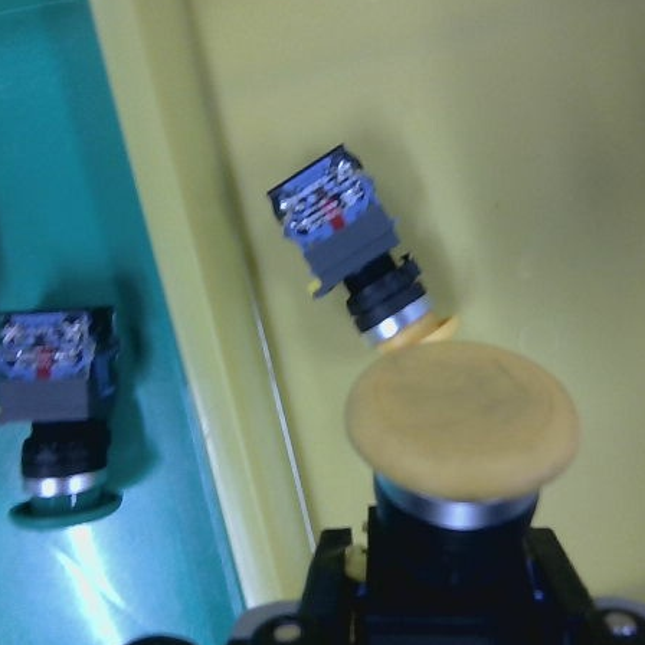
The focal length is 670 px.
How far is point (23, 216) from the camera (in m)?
0.255
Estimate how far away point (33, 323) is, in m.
0.231
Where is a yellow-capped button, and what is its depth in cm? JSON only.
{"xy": [462, 421], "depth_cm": 12.0}
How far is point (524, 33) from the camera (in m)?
0.254
